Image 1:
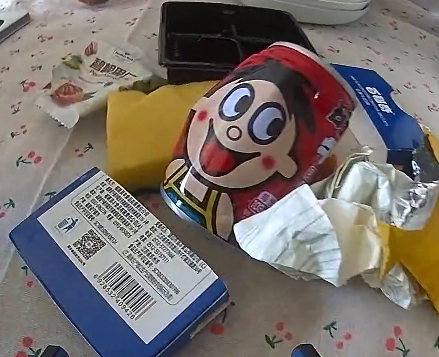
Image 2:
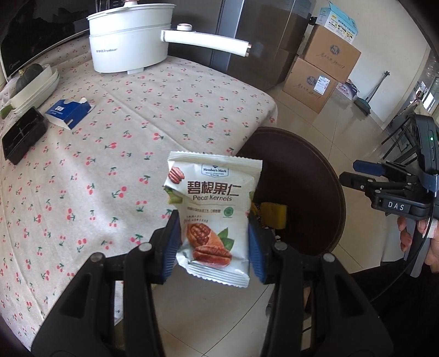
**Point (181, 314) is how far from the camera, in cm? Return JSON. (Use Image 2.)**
{"answer_cm": 32.2}

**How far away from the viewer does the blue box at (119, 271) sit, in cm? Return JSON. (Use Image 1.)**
{"answer_cm": 12.3}

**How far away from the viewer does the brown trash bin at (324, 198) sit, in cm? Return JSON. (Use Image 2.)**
{"answer_cm": 29.8}

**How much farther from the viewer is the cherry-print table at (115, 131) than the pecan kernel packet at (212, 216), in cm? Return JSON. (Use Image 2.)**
{"answer_cm": 9.1}

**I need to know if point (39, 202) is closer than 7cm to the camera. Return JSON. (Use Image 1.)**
{"answer": false}

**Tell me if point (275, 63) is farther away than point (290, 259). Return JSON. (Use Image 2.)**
{"answer": true}

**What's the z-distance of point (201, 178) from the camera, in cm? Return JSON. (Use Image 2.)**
{"answer_cm": 12.7}

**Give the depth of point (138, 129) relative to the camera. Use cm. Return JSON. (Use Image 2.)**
{"answer_cm": 21.4}

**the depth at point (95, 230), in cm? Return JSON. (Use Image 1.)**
{"answer_cm": 13.4}

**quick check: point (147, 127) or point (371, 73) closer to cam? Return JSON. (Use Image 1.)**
{"answer": "point (147, 127)"}

